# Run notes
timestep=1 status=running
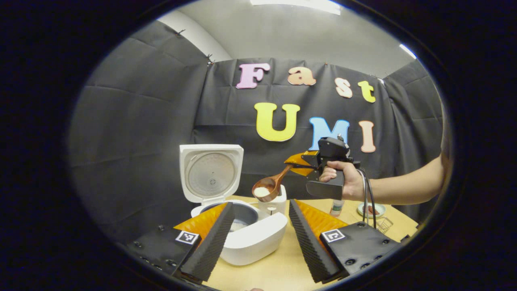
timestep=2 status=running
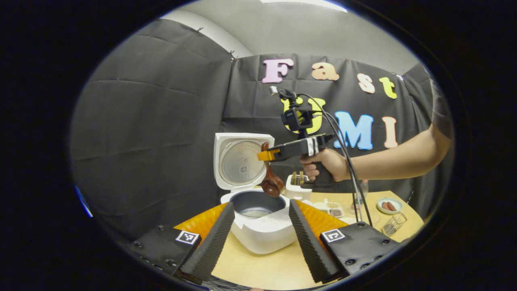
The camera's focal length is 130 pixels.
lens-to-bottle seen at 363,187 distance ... 46 cm
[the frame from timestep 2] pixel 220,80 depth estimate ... 99 cm
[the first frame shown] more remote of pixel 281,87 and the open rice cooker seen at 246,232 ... Pixel 281,87
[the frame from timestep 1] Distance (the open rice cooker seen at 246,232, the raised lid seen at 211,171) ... 28 cm
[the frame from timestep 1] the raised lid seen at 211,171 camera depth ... 46 cm
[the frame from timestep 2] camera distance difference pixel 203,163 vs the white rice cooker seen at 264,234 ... 68 cm
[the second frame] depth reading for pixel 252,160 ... 54 cm
